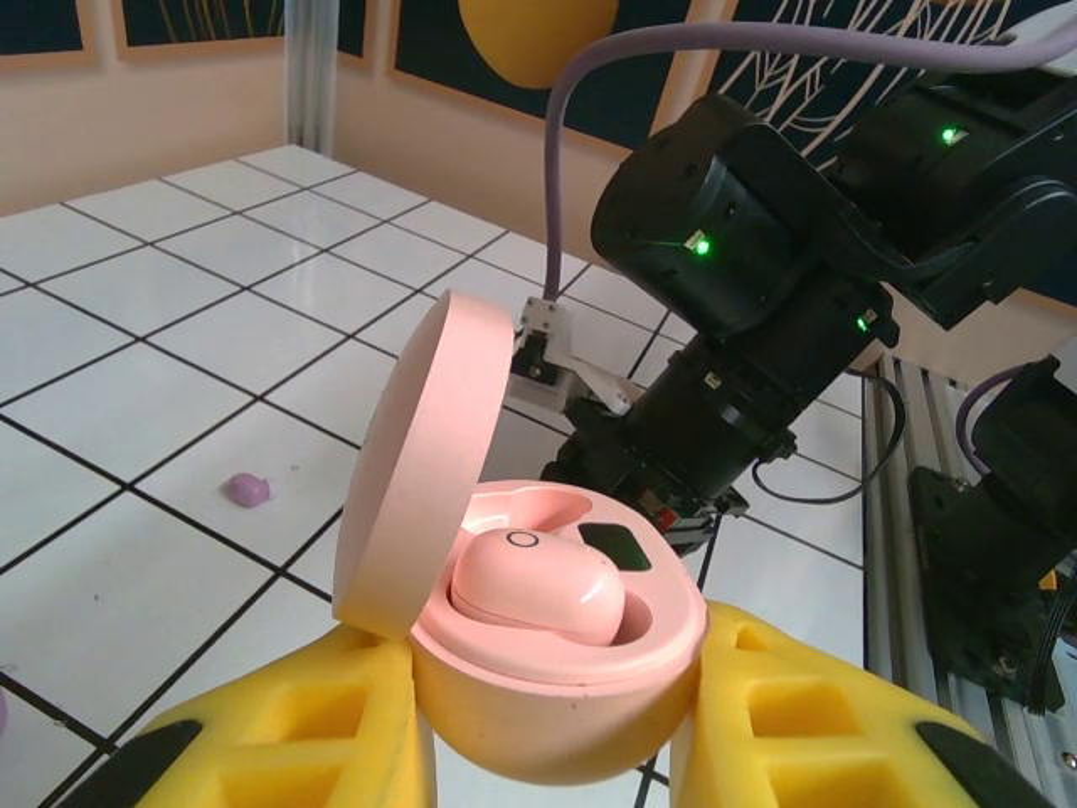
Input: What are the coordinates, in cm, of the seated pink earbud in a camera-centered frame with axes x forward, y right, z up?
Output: (7.8, -0.1, -2.0)
